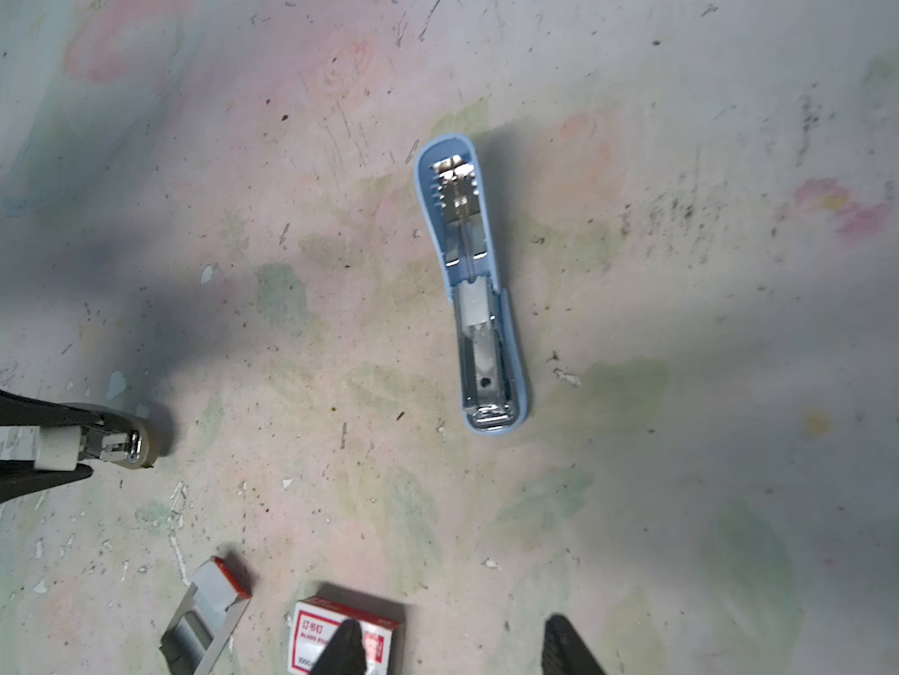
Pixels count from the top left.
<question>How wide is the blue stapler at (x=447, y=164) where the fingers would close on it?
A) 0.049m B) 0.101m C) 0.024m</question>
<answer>C</answer>
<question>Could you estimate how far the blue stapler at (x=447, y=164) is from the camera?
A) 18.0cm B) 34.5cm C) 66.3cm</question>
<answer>A</answer>
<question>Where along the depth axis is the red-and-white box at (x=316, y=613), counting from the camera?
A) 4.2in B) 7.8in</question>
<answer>B</answer>
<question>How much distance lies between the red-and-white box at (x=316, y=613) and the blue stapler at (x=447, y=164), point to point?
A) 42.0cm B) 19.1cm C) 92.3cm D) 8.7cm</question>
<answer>B</answer>
